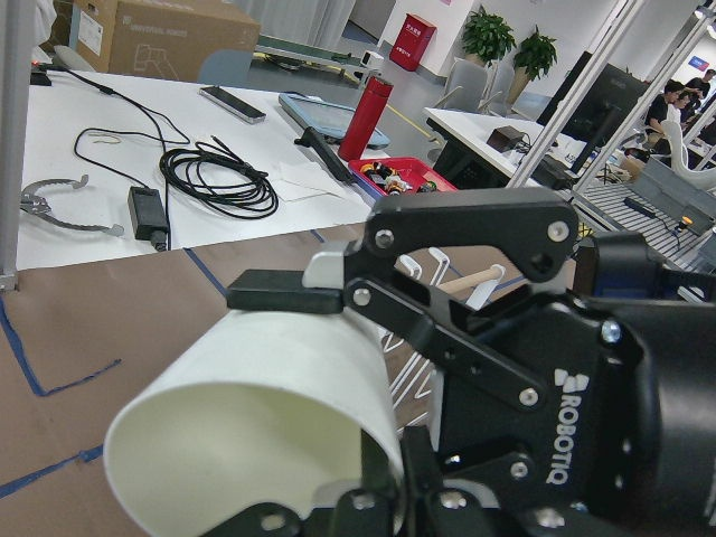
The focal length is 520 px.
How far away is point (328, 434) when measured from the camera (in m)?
0.188

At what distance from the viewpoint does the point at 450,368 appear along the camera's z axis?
0.503 ft

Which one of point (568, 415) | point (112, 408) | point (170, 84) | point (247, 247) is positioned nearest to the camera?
point (568, 415)

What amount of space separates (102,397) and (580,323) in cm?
47.4

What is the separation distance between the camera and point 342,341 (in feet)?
0.523

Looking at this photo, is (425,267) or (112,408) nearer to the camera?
(112,408)

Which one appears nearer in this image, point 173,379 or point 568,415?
point 173,379

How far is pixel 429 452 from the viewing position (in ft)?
0.456

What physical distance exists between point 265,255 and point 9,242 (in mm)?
338

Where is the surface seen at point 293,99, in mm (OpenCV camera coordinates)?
(-192, -491, 1484)

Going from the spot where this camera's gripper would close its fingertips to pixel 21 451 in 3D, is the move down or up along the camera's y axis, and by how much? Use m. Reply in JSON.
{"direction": "down", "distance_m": 0.092}

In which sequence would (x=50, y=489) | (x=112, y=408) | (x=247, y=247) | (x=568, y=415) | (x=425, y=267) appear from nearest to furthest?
(x=568, y=415) → (x=50, y=489) → (x=112, y=408) → (x=247, y=247) → (x=425, y=267)

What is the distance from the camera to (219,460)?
173 millimetres

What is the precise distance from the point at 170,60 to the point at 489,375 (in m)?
3.074

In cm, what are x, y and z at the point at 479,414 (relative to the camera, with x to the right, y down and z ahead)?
(3.7, 4.5, 16.1)

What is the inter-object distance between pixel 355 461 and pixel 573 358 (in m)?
0.083

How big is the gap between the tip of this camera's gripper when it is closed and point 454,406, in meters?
0.023

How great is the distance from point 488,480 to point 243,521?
0.087 m

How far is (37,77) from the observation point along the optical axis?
1028 mm

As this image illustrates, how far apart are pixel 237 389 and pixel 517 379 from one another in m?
0.096

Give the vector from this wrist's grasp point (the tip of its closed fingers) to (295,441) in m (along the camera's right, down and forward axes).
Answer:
(-0.036, 0.003, 0.025)

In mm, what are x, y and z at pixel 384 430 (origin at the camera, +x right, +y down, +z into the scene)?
(6, 42, 136)

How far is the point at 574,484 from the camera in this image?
16.2 centimetres

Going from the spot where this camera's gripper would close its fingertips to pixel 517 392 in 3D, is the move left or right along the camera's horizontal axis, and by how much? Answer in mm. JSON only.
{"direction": "right", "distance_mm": 33}

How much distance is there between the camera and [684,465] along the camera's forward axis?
13.2 cm

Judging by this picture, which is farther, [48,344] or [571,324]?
[48,344]

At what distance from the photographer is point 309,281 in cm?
15.9
